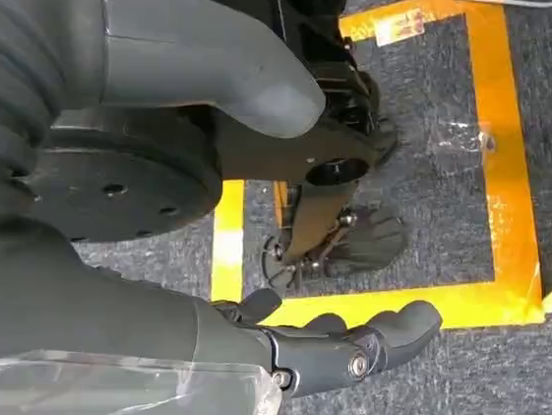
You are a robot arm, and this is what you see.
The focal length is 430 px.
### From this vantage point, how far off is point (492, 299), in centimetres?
It's 56.4 centimetres away.

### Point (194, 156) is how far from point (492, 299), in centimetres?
I get 53.0 centimetres.

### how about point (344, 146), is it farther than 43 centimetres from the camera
no

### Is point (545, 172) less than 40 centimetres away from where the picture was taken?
no

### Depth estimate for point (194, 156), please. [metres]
Maybe 0.184 metres.

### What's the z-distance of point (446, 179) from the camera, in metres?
Somewhere near 0.637 metres.

